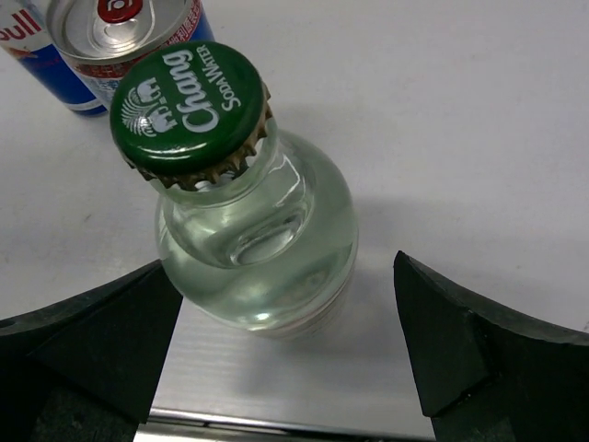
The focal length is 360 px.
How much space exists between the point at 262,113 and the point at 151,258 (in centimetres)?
19.7

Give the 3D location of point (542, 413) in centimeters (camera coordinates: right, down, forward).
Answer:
(4.1, 3.3, 6.0)

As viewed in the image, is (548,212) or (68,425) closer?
(68,425)

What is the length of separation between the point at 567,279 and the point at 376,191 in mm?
118

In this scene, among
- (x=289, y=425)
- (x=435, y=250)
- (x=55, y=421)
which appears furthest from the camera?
(x=435, y=250)

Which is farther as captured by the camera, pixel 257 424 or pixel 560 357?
pixel 257 424

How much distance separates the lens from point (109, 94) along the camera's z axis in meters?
0.13

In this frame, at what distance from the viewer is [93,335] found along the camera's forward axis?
0.09 metres

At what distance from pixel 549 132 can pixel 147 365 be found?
10.42 inches

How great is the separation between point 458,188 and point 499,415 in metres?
0.18

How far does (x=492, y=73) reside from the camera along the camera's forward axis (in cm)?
25.6

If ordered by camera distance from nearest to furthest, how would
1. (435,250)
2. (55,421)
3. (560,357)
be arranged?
(560,357) → (55,421) → (435,250)

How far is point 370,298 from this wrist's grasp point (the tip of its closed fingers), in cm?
7.9

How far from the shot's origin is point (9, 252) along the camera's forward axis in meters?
0.24

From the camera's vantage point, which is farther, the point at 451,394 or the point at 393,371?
the point at 393,371

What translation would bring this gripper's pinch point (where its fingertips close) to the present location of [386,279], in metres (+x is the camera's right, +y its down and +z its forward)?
(0.055, 0.017, 0.063)

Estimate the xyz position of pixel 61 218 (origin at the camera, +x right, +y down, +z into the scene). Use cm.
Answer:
(-16.7, 0.0, 24.9)

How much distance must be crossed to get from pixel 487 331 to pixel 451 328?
18mm

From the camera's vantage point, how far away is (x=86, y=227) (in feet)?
0.80

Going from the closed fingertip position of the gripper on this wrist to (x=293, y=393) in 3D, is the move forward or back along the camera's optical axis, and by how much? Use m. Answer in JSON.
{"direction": "forward", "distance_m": 0.046}

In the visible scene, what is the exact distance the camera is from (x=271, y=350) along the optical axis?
8.04 inches

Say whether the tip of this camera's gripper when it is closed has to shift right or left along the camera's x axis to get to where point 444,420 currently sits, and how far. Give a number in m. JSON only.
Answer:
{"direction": "right", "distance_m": 0.044}

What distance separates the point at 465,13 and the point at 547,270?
0.20m

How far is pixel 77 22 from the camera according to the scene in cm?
12.2

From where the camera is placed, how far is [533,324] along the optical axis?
0.259ft

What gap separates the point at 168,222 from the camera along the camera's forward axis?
0.09m

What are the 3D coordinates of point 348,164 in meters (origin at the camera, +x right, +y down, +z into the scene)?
(0.031, -0.036, 0.241)
